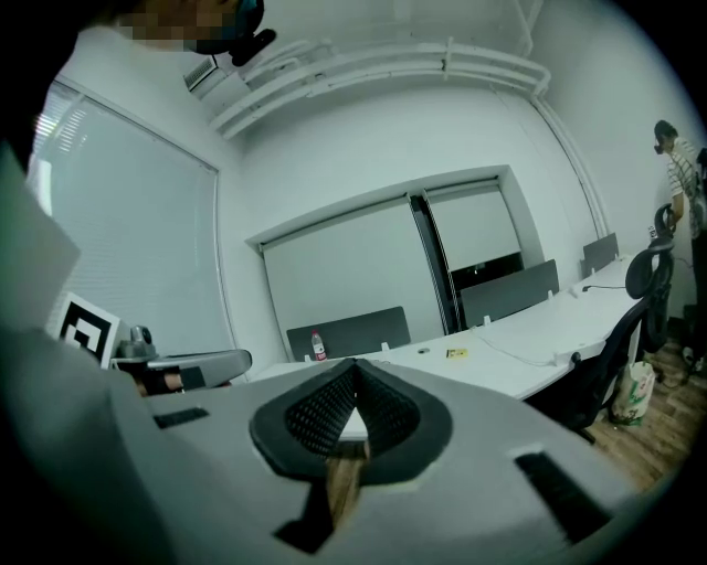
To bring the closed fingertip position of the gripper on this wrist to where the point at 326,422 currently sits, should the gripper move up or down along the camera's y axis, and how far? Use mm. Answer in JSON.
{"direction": "down", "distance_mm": 23}

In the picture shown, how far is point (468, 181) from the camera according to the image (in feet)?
3.488

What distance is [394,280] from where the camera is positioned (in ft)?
3.719

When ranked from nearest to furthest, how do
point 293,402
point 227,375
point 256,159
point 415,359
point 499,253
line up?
point 293,402, point 227,375, point 415,359, point 499,253, point 256,159

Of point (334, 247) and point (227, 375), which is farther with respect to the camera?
point (334, 247)

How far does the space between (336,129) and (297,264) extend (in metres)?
1.192

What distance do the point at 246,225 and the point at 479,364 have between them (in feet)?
5.759

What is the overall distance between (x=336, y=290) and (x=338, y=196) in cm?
66.5

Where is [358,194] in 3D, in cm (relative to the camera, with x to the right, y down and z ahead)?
(1.6, -57.1, 105.0)

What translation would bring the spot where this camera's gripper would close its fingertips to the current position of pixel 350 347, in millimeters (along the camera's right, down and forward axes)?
(-26, 367, 884)

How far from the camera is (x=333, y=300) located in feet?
3.964

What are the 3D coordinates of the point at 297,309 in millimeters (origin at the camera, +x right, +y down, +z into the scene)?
(-458, 236, 1259)

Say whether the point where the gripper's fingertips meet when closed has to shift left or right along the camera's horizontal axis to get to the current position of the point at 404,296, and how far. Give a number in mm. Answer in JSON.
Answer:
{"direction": "right", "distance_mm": 343}

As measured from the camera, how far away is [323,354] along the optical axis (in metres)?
0.959

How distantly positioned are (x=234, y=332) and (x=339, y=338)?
2.293ft

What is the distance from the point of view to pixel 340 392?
8.5cm

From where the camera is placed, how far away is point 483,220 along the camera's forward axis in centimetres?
107.4

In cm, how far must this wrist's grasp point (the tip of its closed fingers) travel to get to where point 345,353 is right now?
98.8

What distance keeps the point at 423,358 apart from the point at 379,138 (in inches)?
59.06

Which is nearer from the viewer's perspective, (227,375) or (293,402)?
(293,402)

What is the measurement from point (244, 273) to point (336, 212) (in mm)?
844

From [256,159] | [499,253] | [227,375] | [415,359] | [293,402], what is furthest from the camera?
[256,159]

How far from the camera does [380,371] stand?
87 millimetres

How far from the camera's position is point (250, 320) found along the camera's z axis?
1071mm

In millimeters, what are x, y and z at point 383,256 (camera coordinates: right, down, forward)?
(195, -162, 1152)

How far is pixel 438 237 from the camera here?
115.1cm
